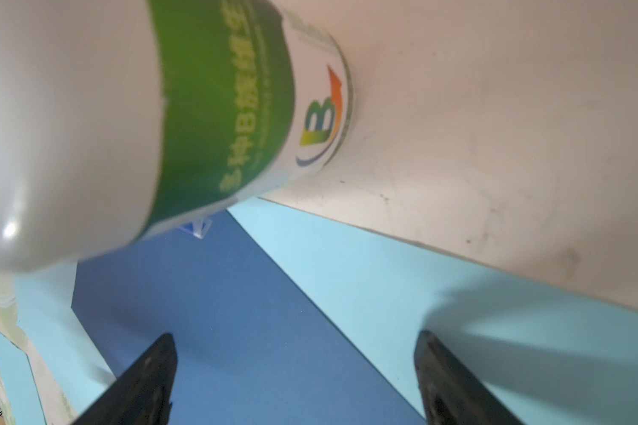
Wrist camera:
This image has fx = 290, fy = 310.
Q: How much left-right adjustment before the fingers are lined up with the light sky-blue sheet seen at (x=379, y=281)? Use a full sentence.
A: Taken left-right from the claw, the light sky-blue sheet seen at (x=379, y=281) is located 31 millimetres to the right.
